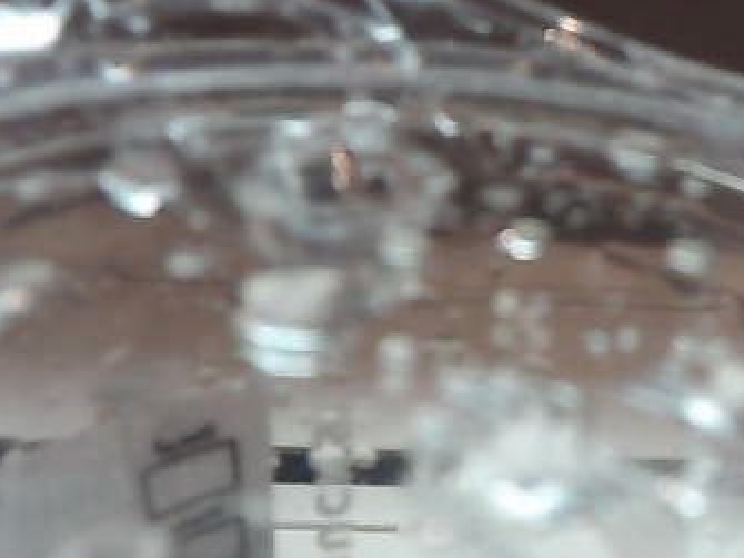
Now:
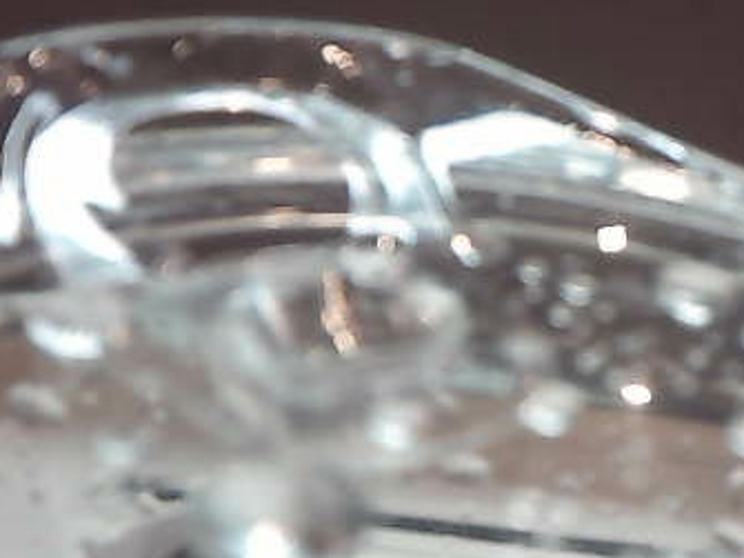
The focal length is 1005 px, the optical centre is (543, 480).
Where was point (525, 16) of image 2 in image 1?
out of view
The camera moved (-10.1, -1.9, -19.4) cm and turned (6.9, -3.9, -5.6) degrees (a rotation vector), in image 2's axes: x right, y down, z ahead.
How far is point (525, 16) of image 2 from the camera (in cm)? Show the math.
Match in image 1: out of view, so can't triangulate
Estimated depth ≈ 42.9 cm
